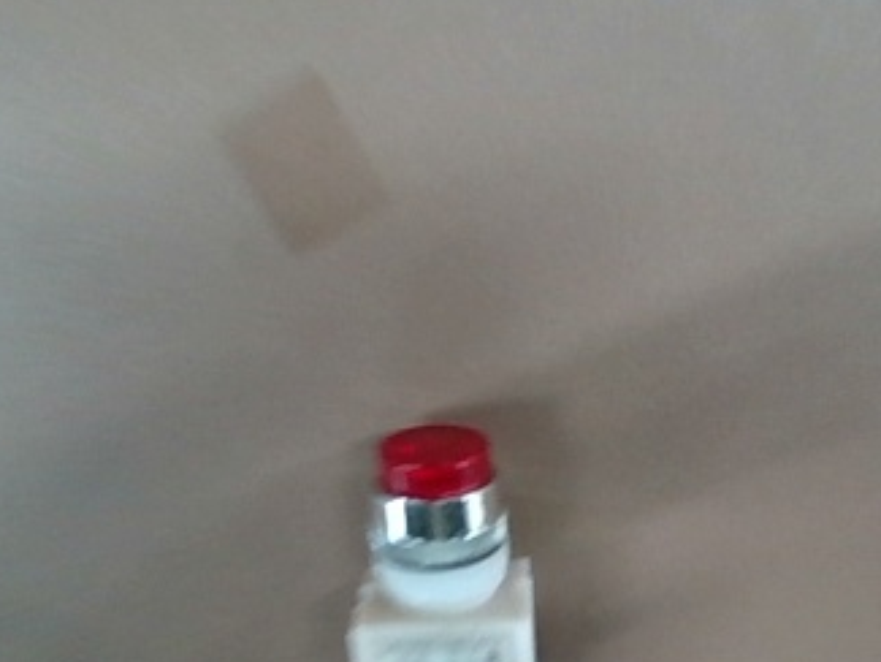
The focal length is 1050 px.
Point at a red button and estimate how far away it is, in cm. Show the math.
Position in the image: (426, 459)
Edge pixels: (380, 461), (489, 461)
Apparent size = 489 − 380 = 109 px
Real size ≈ 2.2 cm
Distance from the camera = focal length × real size ÷ apparent size = 1050 × 2.2 ÷ 109 = 21.2 cm
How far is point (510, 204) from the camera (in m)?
0.211
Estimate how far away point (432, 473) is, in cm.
20.7
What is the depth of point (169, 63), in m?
0.202
